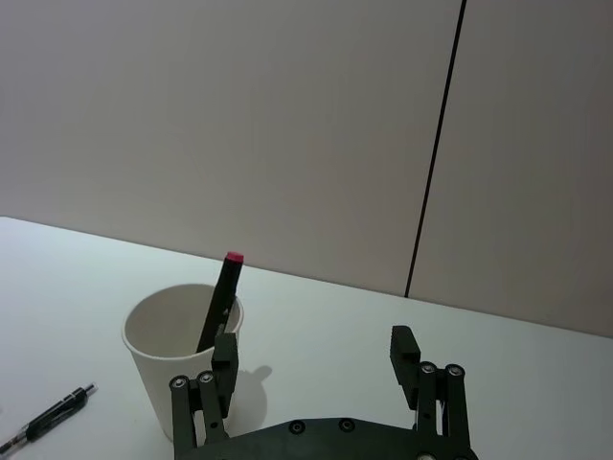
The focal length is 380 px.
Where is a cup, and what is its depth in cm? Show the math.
Location: (163, 328)
Edge pixels: (167, 288), (167, 436)
Apparent size = 436 - 288 = 148 px
Real size: about 12.1 cm
Depth = focal length * real size / apparent size = 380 * 12.1 / 148 = 31.1 cm
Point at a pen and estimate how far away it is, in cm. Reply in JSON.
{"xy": [75, 402], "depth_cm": 33.4}
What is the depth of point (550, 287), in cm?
44.0
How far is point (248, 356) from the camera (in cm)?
40.2
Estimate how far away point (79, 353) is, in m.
0.40
